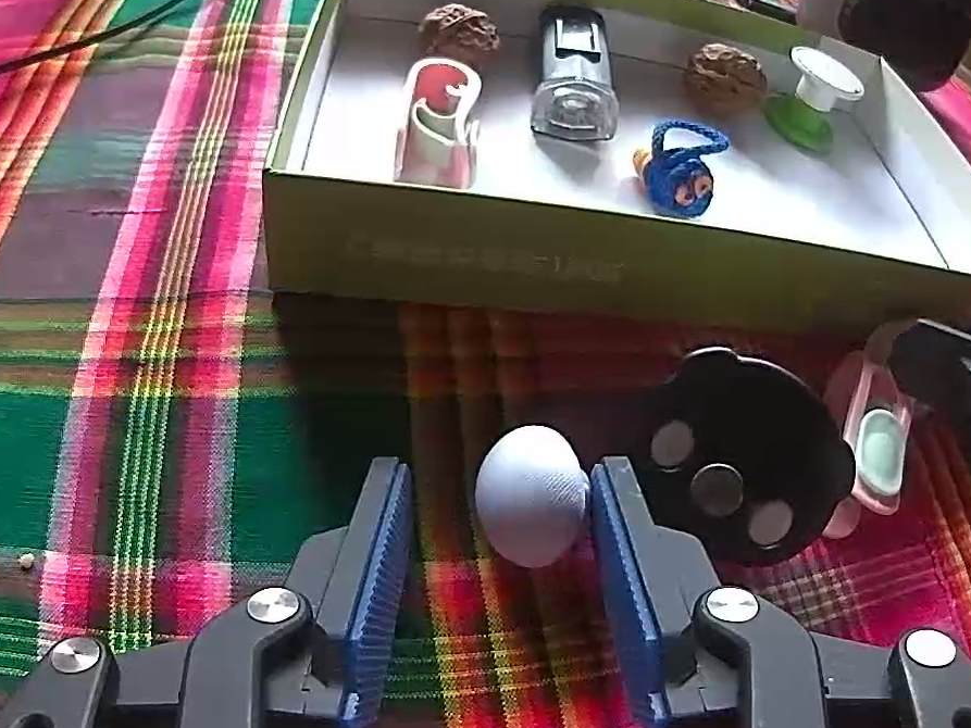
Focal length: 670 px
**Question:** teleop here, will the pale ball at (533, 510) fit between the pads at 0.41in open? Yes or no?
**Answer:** no

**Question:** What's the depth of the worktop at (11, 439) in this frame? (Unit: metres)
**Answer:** about 0.113m

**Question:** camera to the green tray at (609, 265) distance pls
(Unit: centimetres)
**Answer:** about 14.8cm

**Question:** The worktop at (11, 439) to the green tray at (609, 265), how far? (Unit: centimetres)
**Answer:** about 13.8cm

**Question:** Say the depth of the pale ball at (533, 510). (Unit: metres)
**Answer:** about 0.108m

